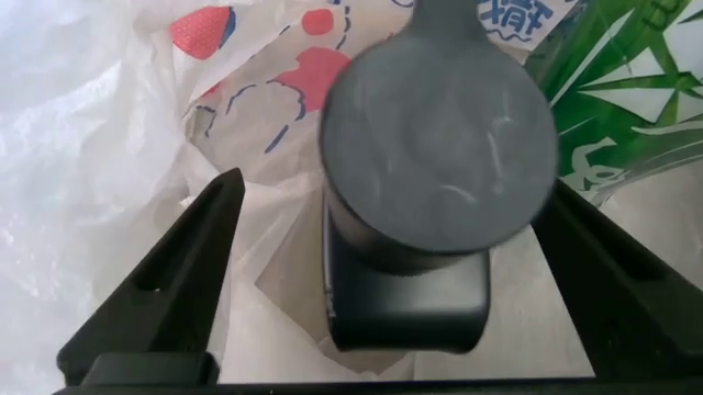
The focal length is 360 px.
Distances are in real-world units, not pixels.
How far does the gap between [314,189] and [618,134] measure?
119 millimetres

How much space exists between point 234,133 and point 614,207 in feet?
0.65

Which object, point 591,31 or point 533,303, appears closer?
point 591,31

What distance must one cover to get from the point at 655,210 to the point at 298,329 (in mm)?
189

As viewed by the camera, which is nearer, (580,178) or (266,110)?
(580,178)

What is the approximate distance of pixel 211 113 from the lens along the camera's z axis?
181mm

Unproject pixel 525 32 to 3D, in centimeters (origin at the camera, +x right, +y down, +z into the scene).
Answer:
(9.0, -8.4, 18.3)

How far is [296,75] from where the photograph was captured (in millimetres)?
189

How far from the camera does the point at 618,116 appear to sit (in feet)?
0.34

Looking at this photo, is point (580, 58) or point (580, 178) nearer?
point (580, 58)

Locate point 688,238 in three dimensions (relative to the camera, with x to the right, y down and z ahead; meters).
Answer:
(0.170, 0.022, 0.179)

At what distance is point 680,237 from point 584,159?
4.27 inches

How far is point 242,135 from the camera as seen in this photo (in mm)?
178

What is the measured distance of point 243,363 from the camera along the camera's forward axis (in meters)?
0.16

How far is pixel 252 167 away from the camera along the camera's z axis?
0.17 metres

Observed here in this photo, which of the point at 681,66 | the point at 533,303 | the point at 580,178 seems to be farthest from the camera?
the point at 533,303

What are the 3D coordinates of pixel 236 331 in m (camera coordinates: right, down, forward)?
(-0.051, 0.061, 0.159)

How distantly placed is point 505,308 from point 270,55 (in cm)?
17.5

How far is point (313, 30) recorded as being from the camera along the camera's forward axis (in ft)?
0.65

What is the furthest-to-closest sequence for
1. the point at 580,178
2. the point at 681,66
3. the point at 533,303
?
1. the point at 533,303
2. the point at 580,178
3. the point at 681,66

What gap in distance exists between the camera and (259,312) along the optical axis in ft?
0.53

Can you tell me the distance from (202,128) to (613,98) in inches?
6.62

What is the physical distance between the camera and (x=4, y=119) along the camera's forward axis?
14.9 cm
